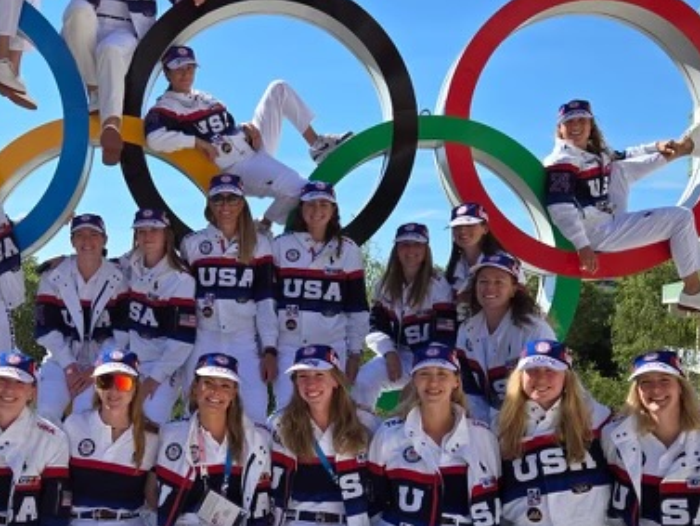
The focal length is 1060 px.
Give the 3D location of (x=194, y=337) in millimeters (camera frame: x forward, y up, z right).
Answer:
(5705, -405, -853)

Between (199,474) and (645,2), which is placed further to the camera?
(645,2)

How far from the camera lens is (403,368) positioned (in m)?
5.88

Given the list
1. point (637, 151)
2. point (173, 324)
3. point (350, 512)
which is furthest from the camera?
point (637, 151)

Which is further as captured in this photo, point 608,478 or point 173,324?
point 173,324

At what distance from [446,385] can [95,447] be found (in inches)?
60.6

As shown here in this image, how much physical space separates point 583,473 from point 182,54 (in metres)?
3.38

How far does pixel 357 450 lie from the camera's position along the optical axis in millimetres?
4443

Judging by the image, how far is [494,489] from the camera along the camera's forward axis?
173 inches

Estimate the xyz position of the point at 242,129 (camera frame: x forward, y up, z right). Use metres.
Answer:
(6.41, 0.80, -0.65)

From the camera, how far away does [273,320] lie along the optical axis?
576 centimetres

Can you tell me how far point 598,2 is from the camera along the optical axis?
678 cm

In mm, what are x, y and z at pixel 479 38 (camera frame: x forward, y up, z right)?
(6554, 1330, 760)

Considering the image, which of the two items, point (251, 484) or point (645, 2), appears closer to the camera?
point (251, 484)

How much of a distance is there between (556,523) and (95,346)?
8.77 feet

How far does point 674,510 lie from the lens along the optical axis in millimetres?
4378

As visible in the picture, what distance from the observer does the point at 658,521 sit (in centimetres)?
440

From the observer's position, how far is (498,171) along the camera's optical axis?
683 cm

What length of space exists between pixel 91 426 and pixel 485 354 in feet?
7.27

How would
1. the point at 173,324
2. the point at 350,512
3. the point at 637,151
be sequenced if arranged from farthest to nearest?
the point at 637,151, the point at 173,324, the point at 350,512

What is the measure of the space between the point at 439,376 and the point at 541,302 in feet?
9.12

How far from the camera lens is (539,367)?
4.53 m

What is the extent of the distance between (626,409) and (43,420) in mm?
2504
